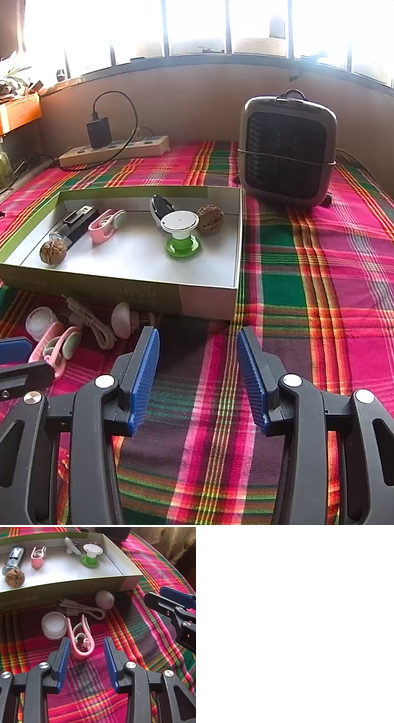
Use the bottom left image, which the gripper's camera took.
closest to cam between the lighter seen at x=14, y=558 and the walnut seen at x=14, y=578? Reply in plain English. The walnut is closer to the camera.
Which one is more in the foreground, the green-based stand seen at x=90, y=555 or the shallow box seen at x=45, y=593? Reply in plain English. The shallow box is closest.
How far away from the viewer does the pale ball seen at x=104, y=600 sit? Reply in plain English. Close to 16 cm.
